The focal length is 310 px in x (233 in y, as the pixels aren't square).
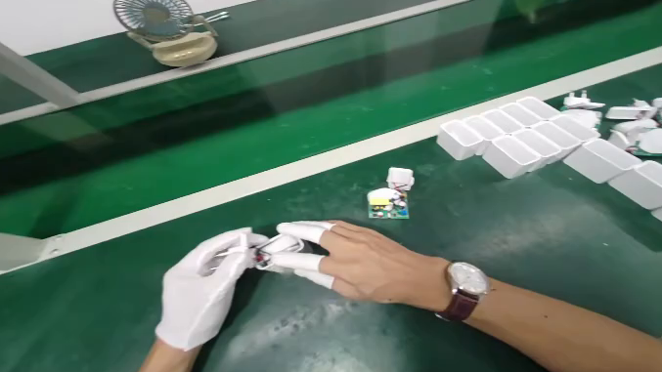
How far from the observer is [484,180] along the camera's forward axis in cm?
44.4

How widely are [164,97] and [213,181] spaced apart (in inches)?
13.92

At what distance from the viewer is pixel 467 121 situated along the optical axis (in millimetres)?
432

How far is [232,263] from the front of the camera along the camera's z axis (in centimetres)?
33.6

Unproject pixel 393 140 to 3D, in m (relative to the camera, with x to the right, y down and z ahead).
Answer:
(0.101, -0.097, 0.485)

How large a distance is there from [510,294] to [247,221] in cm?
32.4

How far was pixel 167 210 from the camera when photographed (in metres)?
0.497

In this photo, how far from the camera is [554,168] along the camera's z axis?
17.48 inches

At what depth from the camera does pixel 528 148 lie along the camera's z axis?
1.313ft

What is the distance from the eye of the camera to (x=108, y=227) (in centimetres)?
49.9

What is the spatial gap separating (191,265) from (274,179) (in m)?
0.184

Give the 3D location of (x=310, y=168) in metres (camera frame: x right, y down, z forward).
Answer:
(-0.031, -0.037, 0.485)

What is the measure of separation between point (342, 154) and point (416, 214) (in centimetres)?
15.9

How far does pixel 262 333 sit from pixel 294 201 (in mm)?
194

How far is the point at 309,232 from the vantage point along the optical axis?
0.362 meters

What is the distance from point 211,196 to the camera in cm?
49.5

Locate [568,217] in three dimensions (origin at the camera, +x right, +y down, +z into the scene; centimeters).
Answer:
(30.2, 5.0, 41.2)

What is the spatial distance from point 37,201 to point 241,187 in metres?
0.395
